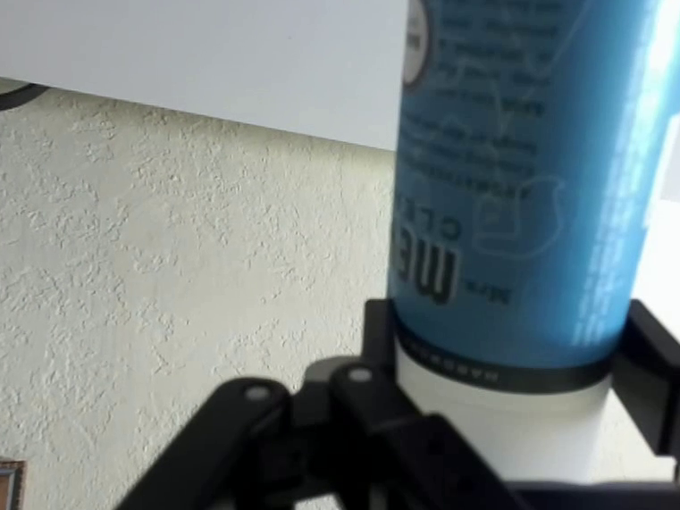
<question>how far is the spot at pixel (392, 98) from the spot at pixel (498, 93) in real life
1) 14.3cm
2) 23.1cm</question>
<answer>2</answer>
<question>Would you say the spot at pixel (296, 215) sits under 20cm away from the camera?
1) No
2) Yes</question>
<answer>1</answer>
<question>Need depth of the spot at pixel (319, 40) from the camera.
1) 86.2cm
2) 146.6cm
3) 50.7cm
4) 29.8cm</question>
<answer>4</answer>
